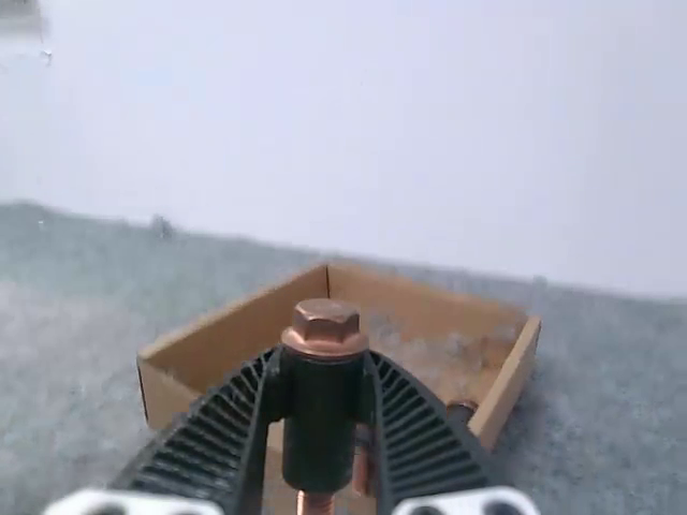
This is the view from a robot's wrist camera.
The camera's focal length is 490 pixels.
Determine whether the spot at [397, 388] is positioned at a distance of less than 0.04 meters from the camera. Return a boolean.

false

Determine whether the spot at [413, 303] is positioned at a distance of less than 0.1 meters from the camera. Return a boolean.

false

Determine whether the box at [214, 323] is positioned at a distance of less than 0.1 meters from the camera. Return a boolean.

false

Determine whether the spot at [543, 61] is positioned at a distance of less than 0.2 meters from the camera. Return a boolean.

false

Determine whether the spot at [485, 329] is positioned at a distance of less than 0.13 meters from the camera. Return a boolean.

false

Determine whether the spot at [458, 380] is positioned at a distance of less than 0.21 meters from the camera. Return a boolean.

false

